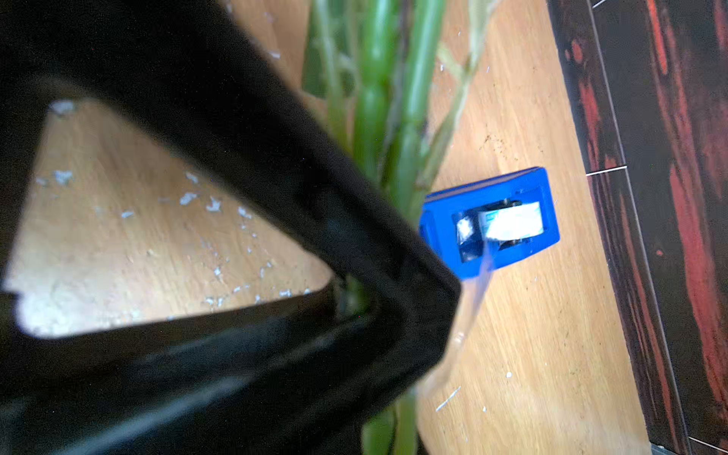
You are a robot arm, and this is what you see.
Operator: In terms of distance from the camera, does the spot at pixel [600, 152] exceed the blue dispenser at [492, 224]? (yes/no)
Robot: yes
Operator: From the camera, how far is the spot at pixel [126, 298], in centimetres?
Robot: 11.7 cm
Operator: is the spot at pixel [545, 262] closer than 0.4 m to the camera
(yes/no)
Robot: yes
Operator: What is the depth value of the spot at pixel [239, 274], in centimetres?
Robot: 14.2 cm
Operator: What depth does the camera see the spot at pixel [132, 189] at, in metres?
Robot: 0.122 m
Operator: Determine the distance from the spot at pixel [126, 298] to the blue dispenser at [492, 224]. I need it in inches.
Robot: 7.8 in
